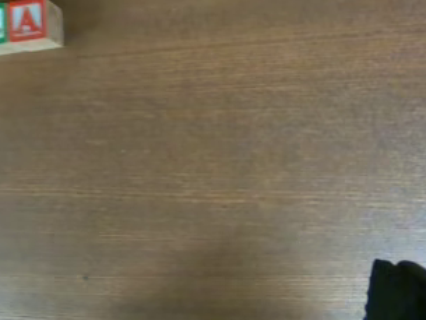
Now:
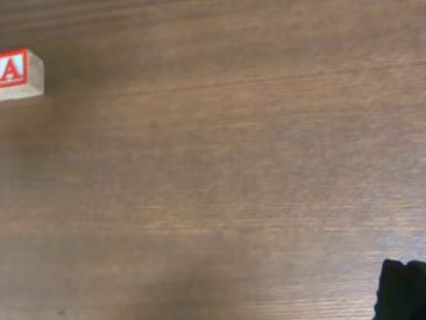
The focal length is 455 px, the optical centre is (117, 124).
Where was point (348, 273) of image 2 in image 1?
[390, 250]
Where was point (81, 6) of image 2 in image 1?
out of view
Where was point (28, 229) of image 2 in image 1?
[50, 193]
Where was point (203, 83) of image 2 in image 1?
[242, 39]
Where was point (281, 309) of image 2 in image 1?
[316, 283]
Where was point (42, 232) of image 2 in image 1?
[64, 196]
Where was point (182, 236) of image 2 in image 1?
[214, 206]
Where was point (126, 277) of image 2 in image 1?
[154, 245]
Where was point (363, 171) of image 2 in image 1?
[417, 144]
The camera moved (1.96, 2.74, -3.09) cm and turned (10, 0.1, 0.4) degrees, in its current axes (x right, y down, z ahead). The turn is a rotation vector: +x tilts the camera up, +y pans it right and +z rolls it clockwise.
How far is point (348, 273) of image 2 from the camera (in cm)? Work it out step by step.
Same point in image 1: (390, 250)
Lens distortion: small
Without the rotation = (390, 250) rotated by (-10, -0.1, -0.4) degrees = (408, 339)
Shift in y = 339 - 273 = 66 px
Pixels from centre = 339 - 124 = 215 px
Depth = (focal length × move down - pixels from centre × move ahead) / shift = (455 × 2.74 - 215 × (-3.09)) / 66 = (1246.7 - (-664.35)) / 66 = 1911.05 / 66 = 29.0 cm
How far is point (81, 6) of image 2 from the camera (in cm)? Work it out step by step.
Same point in image 1: out of view, so can't triangulate
Estimated depth ≈ 39.1 cm
